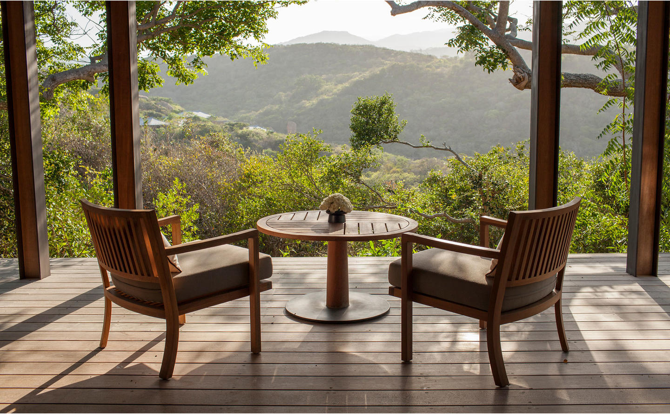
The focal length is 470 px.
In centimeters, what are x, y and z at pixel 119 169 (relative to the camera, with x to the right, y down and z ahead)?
(-151, -26, 331)

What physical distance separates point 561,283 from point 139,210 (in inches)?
76.4

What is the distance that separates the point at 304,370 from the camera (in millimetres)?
2119

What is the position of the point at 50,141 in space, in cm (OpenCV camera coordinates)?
(-543, -124, 898)

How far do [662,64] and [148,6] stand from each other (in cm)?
559

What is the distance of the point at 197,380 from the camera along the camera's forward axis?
80.4 inches

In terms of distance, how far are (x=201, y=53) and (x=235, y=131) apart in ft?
23.4

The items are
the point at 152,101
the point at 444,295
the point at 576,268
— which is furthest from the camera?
the point at 152,101

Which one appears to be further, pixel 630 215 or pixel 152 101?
pixel 152 101

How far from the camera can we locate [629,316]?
2.76 meters

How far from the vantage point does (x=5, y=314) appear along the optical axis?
9.38 ft

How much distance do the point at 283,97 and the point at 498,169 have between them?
30.8 ft

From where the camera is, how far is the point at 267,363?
220 centimetres

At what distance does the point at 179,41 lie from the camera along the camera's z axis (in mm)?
6270

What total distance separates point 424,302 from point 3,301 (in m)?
2.74

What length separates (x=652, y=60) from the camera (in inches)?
133

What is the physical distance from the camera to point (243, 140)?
13.1 meters

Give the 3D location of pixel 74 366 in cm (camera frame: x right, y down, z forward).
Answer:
(-121, 74, 218)

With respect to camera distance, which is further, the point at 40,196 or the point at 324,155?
the point at 324,155

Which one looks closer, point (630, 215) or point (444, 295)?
point (444, 295)

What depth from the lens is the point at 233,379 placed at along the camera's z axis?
205 centimetres

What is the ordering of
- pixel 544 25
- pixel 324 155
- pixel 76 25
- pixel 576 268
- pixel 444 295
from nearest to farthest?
pixel 444 295 < pixel 544 25 < pixel 576 268 < pixel 76 25 < pixel 324 155

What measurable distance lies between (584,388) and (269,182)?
760 cm
